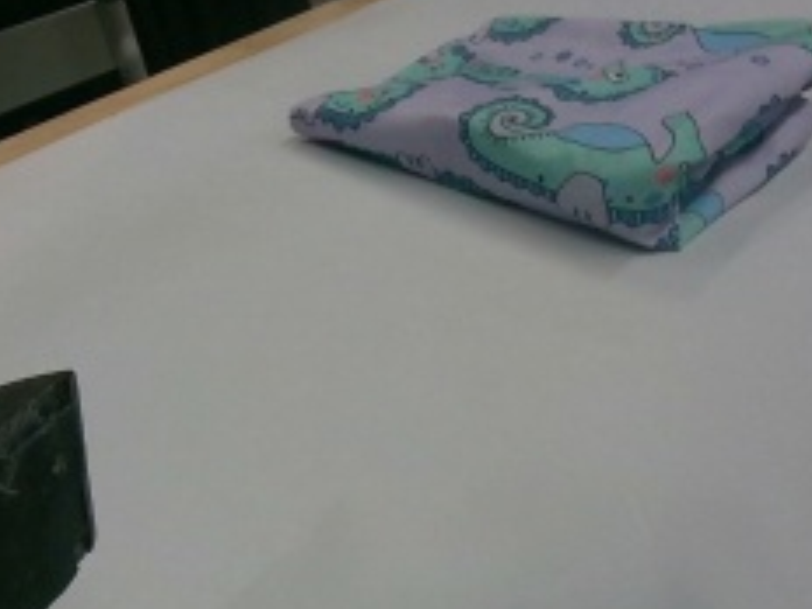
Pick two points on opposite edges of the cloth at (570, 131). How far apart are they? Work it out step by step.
Real size ≈ 23.5 cm
Endpoints: (295, 128), (809, 135)
Size in the image = sqrt((809 - 295)^2 + (135 - 128)^2) = 514 px
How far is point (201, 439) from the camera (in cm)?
23.7
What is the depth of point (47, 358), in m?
0.279
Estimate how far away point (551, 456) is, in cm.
21.4
